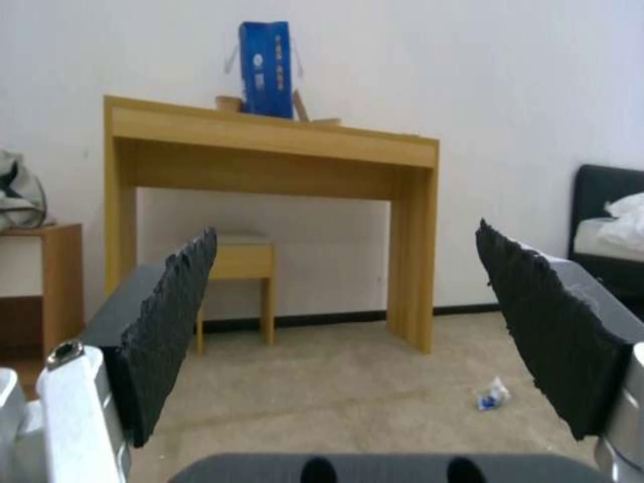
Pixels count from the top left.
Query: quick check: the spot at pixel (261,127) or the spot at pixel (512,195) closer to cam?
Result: the spot at pixel (261,127)
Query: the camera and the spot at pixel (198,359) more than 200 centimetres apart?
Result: no
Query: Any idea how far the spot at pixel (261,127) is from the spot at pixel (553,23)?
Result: approximately 229 centimetres
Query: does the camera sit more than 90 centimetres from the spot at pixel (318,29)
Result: yes
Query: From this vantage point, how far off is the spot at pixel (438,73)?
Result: approximately 208 centimetres
